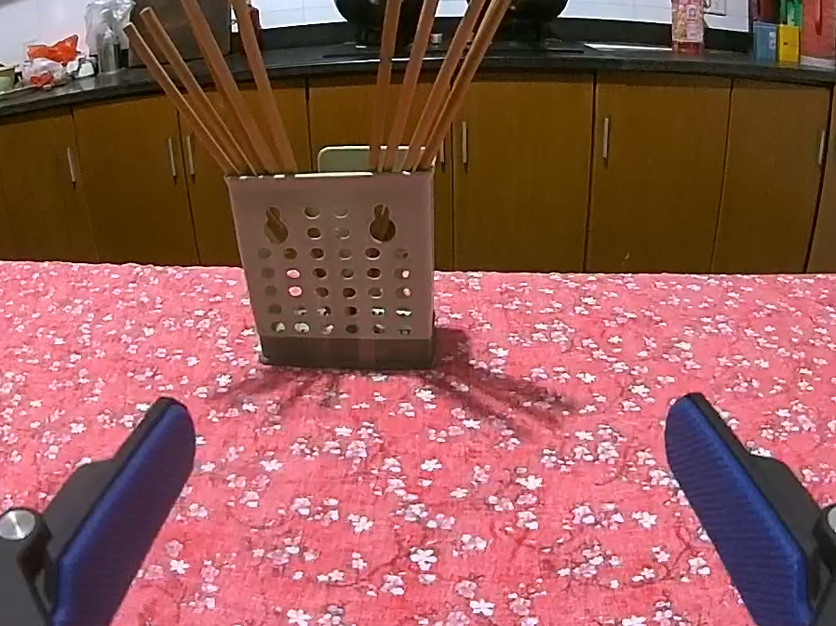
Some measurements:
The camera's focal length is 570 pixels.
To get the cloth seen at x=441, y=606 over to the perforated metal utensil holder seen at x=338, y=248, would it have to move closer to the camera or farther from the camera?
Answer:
farther
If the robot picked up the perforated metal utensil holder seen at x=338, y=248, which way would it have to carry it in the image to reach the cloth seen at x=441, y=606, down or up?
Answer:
down
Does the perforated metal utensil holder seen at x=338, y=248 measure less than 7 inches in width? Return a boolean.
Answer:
true
